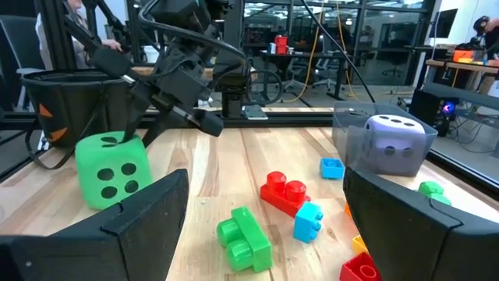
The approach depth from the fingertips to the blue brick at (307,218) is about 133 mm.
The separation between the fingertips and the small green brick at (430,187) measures 321 mm.
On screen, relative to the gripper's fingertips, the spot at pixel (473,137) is higher.
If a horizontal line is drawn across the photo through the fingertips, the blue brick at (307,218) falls below it.
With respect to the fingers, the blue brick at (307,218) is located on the right.
